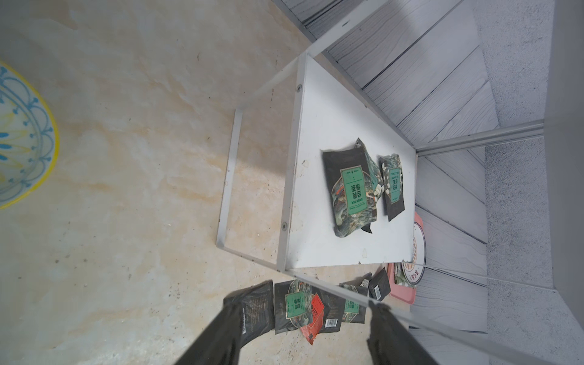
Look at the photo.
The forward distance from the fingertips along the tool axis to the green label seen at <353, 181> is 149 millimetres.
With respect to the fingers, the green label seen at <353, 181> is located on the right.
